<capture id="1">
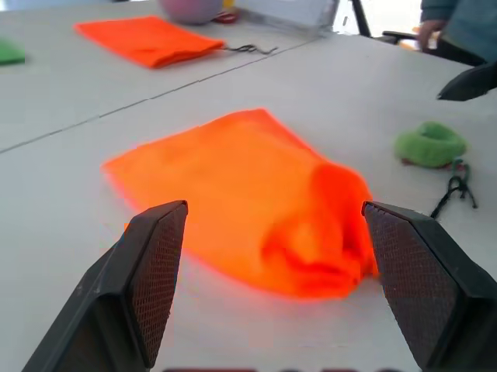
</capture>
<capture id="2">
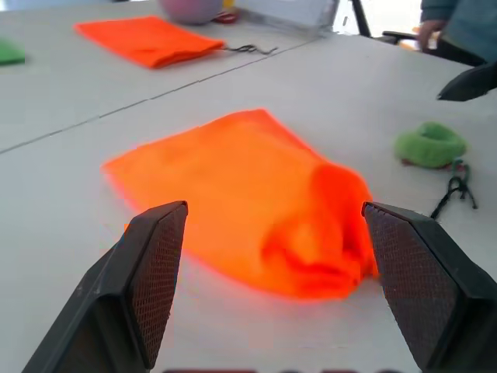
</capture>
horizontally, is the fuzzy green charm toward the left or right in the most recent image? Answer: right
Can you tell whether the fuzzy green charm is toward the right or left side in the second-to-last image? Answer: right
